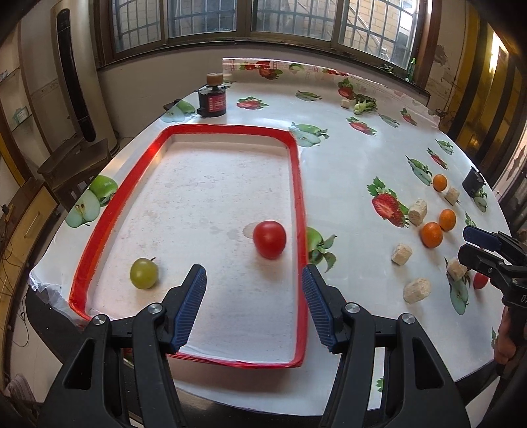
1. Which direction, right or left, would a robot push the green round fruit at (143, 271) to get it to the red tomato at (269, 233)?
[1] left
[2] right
2
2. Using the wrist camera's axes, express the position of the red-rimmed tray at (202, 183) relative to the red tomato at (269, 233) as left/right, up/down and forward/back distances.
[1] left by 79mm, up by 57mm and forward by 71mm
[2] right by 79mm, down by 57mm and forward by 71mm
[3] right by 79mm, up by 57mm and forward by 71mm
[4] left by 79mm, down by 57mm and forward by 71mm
1
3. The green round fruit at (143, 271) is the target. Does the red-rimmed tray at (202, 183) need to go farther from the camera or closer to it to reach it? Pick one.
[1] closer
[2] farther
1
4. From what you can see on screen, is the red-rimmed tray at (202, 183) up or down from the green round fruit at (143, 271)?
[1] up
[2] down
1
